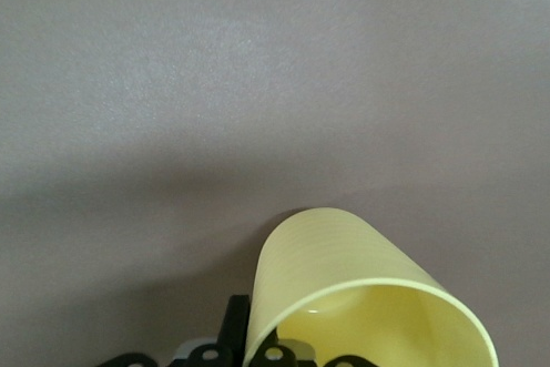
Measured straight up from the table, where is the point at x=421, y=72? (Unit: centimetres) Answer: 0
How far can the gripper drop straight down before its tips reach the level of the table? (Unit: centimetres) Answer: 3
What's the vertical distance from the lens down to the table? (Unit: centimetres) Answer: 19
